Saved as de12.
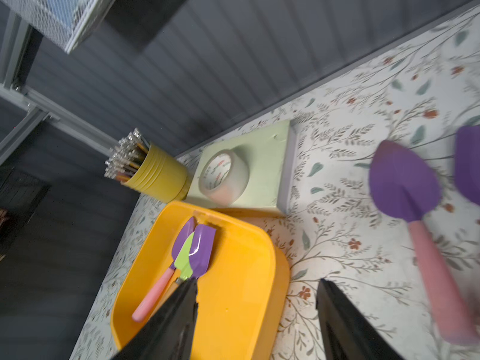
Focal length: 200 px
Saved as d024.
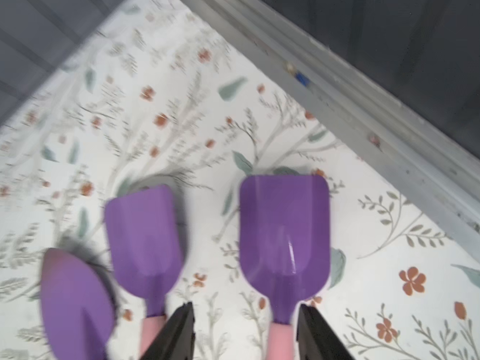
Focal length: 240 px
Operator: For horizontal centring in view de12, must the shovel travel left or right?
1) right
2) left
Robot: 2)
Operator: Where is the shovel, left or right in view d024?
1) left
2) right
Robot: 1)
